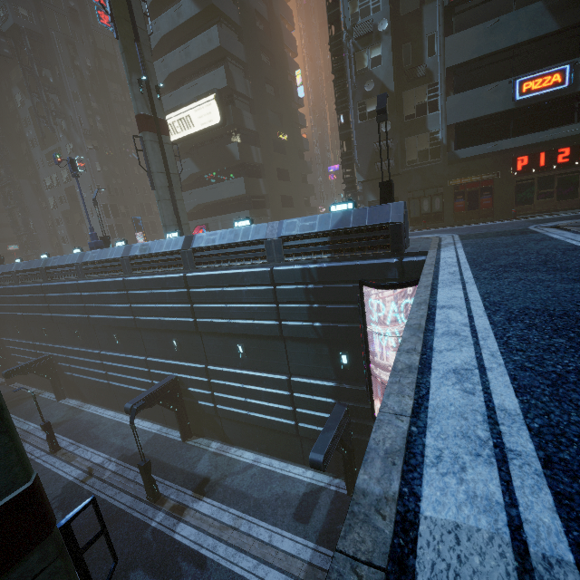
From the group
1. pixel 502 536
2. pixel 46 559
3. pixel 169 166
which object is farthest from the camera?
pixel 169 166

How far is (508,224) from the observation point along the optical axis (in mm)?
15758

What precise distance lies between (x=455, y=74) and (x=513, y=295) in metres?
17.9

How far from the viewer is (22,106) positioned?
4391 centimetres

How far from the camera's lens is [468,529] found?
5.39 ft

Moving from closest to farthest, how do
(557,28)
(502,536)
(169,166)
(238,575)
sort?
(502,536), (238,575), (557,28), (169,166)

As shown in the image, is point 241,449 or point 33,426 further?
point 33,426

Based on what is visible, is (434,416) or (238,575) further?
(238,575)

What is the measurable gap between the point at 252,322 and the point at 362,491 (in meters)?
14.0

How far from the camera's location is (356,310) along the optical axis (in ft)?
41.8

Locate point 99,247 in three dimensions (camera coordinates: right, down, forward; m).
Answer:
(-15.06, -3.33, 22.89)

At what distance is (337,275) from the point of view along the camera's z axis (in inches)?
501

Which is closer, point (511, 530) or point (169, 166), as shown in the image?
point (511, 530)

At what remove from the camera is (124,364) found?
75.6 ft

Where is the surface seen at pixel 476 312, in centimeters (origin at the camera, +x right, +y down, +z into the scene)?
(299, 36, 466)

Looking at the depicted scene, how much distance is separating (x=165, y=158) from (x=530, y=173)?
79.3 ft

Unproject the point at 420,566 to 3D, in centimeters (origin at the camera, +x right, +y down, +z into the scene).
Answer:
(69, 146, 153)

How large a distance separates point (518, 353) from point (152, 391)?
19.6m

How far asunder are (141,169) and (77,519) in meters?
47.0

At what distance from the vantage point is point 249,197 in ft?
93.7

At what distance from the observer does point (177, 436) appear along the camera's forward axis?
70.1 feet

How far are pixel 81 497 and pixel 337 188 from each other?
2346 inches

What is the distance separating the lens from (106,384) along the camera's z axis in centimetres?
2502
